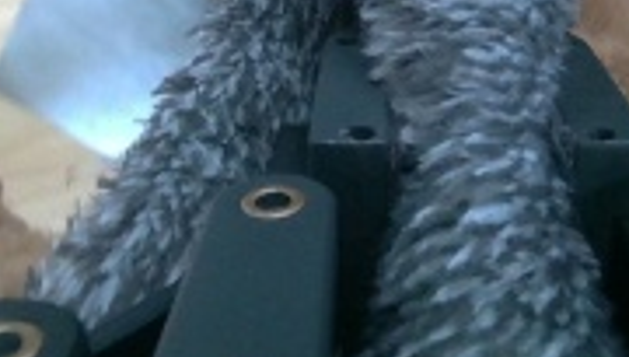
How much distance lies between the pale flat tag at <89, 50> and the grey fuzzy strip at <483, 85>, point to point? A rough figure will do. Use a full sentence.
A straight line from the pale flat tag at <89, 50> to the grey fuzzy strip at <483, 85> would be 7 in long.
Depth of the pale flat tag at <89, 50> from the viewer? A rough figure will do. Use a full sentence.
The camera is separated from the pale flat tag at <89, 50> by 9 in.
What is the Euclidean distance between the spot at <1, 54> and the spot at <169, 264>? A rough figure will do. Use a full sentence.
Taking depth into account, the spot at <1, 54> and the spot at <169, 264> are 6 in apart.
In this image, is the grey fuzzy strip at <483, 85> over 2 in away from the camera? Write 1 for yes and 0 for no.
1
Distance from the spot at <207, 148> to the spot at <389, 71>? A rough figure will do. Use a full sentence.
distance from the spot at <389, 71> to the spot at <207, 148> is roughly 1 in
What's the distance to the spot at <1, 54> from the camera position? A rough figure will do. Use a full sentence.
From the viewpoint of this photo, the spot at <1, 54> is 9 in away.
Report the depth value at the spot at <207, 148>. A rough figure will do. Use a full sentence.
The camera sees the spot at <207, 148> at a depth of 4 in.
